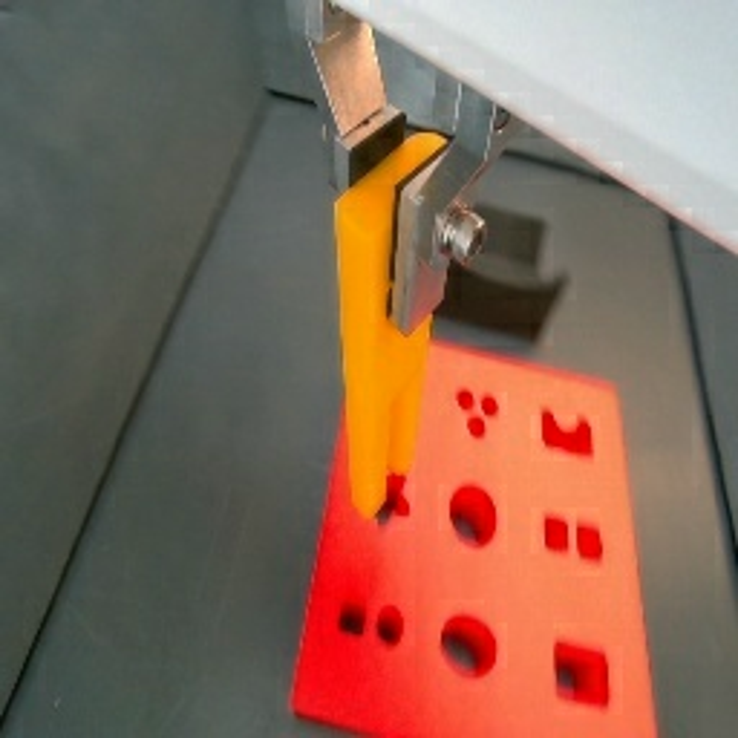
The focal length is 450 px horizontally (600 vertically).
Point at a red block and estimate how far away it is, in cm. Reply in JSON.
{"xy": [497, 589], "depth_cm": 31.1}
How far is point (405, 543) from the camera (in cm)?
32.0
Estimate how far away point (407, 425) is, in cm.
21.2
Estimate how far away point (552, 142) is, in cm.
60.9
